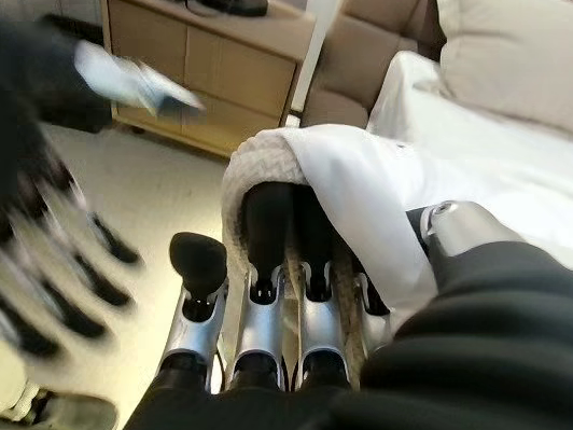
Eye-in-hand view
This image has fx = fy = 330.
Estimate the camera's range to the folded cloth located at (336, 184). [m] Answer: 0.091 m
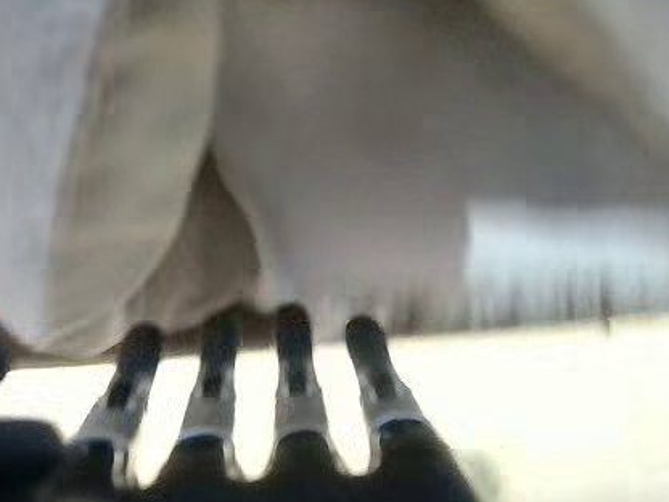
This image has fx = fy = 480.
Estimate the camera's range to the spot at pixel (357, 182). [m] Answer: 0.290 m
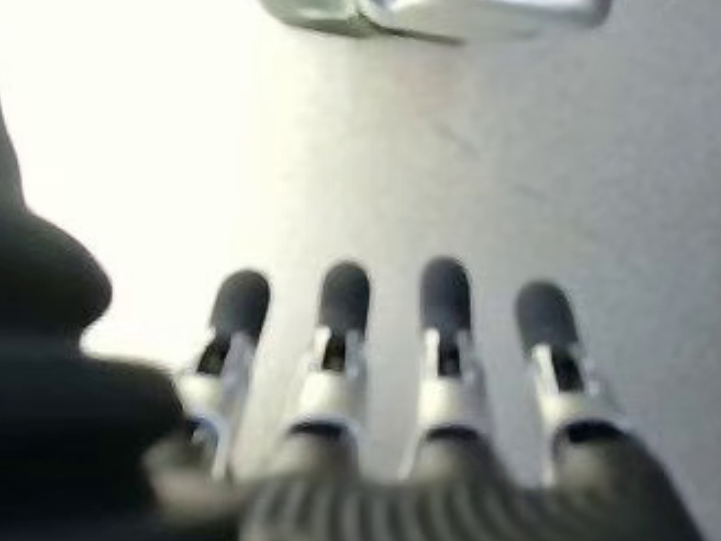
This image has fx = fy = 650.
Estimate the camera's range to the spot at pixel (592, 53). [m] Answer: 0.524 m
